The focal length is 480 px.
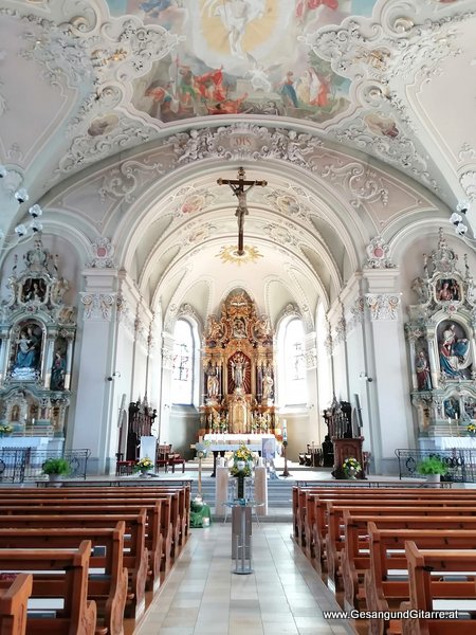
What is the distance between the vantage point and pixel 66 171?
15641 millimetres

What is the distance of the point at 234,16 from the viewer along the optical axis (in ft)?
39.0

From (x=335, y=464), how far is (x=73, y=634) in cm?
1220

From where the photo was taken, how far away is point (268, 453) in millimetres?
15766

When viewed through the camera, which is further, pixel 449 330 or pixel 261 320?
pixel 261 320

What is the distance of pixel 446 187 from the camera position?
14.9 metres

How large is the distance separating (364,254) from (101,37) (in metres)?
9.79

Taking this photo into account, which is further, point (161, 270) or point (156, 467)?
point (161, 270)

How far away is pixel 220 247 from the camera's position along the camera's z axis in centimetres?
2397

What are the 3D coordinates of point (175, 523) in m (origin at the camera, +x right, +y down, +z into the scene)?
(-0.90, 2.94, 6.92)

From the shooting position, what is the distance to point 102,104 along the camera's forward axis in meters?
13.8

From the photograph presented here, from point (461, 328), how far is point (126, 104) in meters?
12.2

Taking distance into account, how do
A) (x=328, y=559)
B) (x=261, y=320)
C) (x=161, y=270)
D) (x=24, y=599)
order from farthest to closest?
1. (x=261, y=320)
2. (x=161, y=270)
3. (x=328, y=559)
4. (x=24, y=599)

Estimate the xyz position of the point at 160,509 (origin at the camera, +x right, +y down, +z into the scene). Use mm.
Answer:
(-844, 2084, 5250)

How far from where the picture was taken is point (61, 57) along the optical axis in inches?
475

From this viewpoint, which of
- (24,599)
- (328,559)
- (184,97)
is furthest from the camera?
(184,97)

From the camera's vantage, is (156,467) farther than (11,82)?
Yes

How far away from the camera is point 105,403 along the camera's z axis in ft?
47.8

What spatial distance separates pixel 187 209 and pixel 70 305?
6.01 meters

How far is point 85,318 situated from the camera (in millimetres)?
15219

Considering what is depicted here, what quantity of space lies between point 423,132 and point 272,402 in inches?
608

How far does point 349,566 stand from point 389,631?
0.89 metres

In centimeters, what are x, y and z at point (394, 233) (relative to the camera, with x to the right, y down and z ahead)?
(515, -278, 1596)
